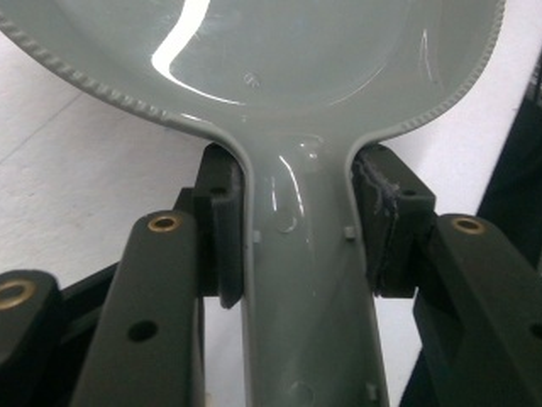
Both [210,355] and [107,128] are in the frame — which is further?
[107,128]

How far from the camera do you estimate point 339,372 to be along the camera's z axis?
0.08 meters

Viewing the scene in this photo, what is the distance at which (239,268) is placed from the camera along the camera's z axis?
0.284 ft

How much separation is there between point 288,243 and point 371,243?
0.80 inches

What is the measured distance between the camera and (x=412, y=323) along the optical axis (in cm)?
16.4

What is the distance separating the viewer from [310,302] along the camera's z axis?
8.7 centimetres

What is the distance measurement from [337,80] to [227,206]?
0.235ft

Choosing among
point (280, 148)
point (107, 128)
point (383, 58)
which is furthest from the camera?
point (107, 128)

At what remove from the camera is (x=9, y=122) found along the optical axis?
0.512 ft

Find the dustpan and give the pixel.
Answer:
(251, 51)

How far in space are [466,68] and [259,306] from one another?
10.6 centimetres

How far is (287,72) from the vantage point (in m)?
0.12

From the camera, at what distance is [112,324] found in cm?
5.4

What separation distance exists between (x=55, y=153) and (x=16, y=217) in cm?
3.1

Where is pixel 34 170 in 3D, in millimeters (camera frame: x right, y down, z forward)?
(-98, -14, 151)

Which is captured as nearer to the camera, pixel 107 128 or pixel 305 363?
pixel 305 363

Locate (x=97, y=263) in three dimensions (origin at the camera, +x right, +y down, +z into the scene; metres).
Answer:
(-0.068, 0.024, 0.144)

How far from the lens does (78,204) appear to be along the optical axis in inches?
5.93
